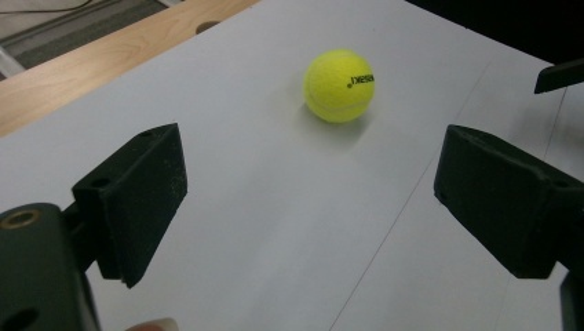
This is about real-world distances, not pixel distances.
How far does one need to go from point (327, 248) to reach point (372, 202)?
0.196 feet

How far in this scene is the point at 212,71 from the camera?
324 millimetres

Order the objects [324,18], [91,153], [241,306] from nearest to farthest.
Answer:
[241,306] → [91,153] → [324,18]

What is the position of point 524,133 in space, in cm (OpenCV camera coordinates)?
(25.4, -3.5, 32.4)

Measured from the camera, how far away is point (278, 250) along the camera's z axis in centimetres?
22.0

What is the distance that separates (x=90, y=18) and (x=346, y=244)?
180.7 centimetres

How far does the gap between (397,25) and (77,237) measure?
1.519 feet

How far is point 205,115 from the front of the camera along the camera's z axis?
0.287 meters

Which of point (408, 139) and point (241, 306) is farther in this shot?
point (408, 139)

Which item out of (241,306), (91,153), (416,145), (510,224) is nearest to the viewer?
(510,224)

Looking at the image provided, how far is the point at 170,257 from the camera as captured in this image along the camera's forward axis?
20.9 centimetres

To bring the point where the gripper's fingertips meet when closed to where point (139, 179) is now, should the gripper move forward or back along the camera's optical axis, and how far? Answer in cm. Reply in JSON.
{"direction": "back", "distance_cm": 3.4}

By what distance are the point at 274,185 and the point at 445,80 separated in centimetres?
25.9

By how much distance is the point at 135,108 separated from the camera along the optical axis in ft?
0.927

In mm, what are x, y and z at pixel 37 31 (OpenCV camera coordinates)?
(-1176, -623, 1375)

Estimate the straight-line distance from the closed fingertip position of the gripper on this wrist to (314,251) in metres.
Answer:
0.135

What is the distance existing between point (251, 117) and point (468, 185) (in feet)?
0.761

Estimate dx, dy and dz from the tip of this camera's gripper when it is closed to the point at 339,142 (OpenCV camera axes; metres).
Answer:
(0.041, -0.017, 0.178)

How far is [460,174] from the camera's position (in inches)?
3.42

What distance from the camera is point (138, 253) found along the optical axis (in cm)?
7.3

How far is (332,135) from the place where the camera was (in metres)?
0.290

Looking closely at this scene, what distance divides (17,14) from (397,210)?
1970mm

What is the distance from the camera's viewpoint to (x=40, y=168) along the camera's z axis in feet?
0.776

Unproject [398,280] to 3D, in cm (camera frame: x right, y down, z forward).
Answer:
(7.8, 8.4, 21.8)

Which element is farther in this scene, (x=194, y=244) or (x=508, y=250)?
(x=194, y=244)

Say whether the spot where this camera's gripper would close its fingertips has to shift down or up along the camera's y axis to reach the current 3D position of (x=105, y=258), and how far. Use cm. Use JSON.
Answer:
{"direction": "down", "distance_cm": 2.6}
